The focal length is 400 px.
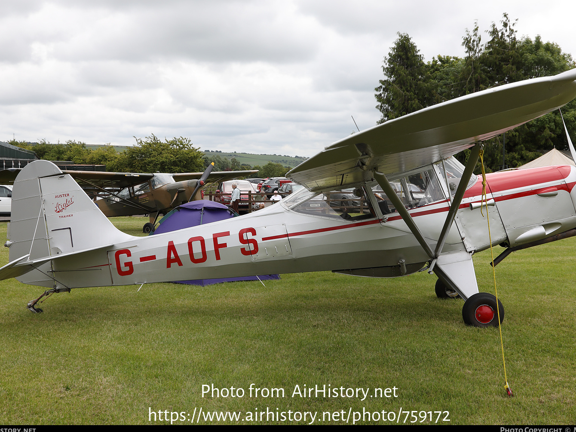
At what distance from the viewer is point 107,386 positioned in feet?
12.4

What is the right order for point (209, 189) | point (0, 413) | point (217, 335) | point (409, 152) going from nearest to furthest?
1. point (0, 413)
2. point (409, 152)
3. point (217, 335)
4. point (209, 189)

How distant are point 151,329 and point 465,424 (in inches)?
152

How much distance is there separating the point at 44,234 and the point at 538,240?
21.5ft

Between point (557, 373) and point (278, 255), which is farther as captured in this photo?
point (278, 255)

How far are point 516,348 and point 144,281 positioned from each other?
4.67 metres

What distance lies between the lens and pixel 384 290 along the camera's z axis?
24.1 ft

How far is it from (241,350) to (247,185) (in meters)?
25.4

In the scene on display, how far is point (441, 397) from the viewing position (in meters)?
3.42

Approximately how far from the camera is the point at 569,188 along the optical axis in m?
5.16

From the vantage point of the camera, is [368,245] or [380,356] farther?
[368,245]

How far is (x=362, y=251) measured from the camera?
5.39m

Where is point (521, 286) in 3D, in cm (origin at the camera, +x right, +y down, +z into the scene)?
(425, 127, 720)

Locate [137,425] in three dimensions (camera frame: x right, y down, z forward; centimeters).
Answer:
(-118, 164, 320)

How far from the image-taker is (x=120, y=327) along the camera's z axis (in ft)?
17.6

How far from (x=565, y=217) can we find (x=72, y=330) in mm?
6566

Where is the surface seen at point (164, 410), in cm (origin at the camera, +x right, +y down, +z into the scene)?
(-103, 162, 339)

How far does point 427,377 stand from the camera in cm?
379

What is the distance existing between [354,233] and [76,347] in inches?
143

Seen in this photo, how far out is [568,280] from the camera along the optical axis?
24.4ft

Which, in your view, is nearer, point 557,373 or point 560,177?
point 557,373

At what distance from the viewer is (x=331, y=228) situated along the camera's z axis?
17.8 ft

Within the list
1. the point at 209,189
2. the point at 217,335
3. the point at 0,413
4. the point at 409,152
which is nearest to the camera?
the point at 0,413
